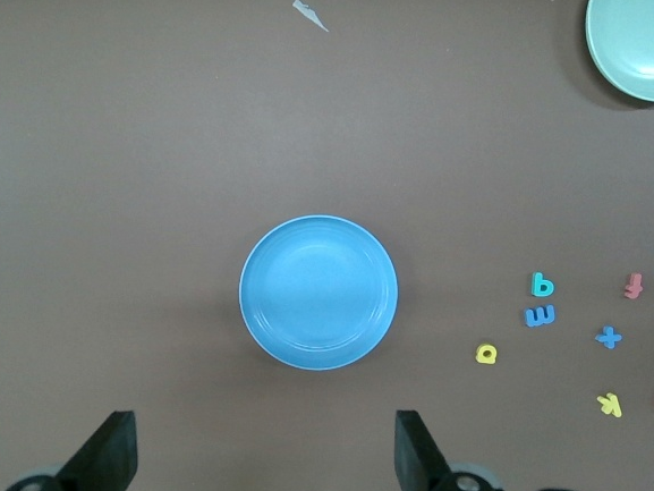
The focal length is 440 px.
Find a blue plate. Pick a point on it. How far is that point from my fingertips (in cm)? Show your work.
Where the fingertips would meet: at (267, 420), depth ~ 16.4 cm
Blue plate: at (317, 289), depth ~ 56.7 cm
Ahead = object depth - fingertip depth = 56.7 - 16.4 = 40.3 cm
Right of the fingertips ~ 4.0 cm
Down from the fingertips ~ -1.7 cm
Distance = sqrt(ahead**2 + right**2 + down**2) = sqrt(40.3**2 + 4.0**2 + (-1.7)**2) = 40.5 cm
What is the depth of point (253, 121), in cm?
54.8
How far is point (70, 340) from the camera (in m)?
0.583
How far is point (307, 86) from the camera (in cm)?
54.2
